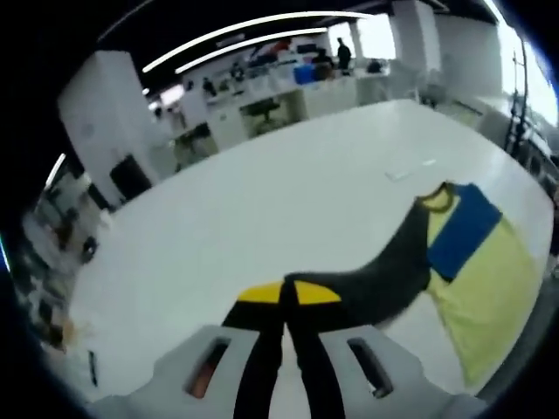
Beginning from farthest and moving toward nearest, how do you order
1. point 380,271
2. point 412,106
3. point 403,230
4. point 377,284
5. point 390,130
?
point 412,106 → point 390,130 → point 403,230 → point 380,271 → point 377,284

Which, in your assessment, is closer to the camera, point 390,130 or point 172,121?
point 390,130

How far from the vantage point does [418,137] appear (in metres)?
0.573

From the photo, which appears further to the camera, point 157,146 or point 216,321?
point 157,146

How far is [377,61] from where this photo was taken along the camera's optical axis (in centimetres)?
210.6

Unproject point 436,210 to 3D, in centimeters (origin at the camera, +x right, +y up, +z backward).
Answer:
(35.5, -1.5, -33.5)

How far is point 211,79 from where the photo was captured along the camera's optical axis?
15.843 ft

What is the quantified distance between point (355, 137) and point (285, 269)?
22.40 inches

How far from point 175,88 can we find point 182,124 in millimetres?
2877

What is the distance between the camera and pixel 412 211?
358mm

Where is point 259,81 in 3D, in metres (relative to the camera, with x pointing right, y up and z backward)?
(-0.313, 1.439, -1.816)

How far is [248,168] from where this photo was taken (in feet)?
2.207

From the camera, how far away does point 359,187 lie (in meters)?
0.465

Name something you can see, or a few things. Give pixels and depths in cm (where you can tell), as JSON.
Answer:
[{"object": "sleeve", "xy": [376, 279], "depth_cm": 26.1}, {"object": "shirt", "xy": [485, 297]}]

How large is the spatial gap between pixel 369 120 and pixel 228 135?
1733mm

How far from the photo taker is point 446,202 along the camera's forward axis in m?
0.339

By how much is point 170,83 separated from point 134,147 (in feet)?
15.030

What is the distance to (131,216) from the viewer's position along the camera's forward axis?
2.311ft
